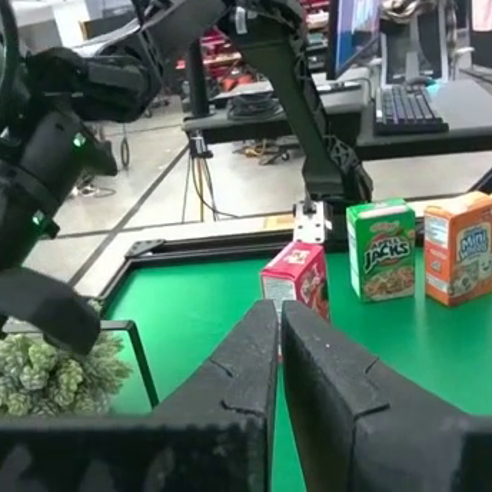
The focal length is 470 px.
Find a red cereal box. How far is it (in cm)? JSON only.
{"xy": [293, 275], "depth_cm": 45.9}
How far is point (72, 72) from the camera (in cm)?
29.5
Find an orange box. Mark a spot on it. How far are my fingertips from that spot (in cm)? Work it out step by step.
Where the fingertips would meet: at (278, 320), depth ≈ 11.0 cm
Orange box: at (462, 220), depth ≈ 52.0 cm
Ahead = object depth − fingertip depth = 52.0 − 11.0 = 41.0 cm
Right of the fingertips ≈ 24.5 cm
Down from the fingertips ≈ -3.9 cm
Straight-line distance = √(ahead² + right² + down²) = √(41.0² + 24.5² + (-3.9)²) = 47.9 cm
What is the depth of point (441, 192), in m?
2.92
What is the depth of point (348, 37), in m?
0.98
